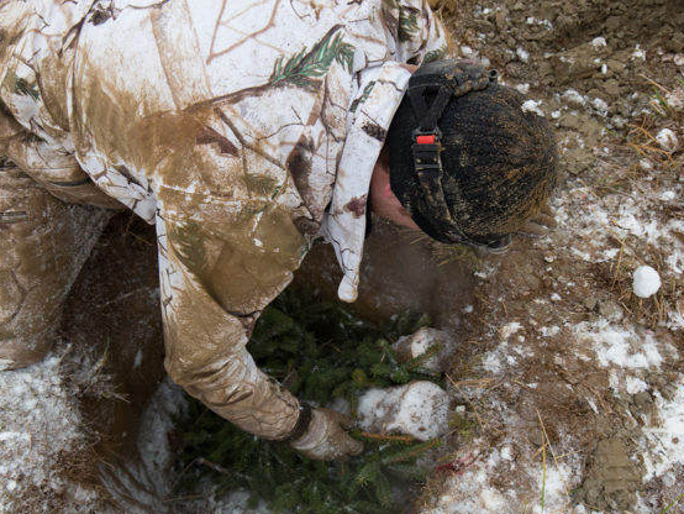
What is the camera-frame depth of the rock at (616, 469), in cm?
230.9
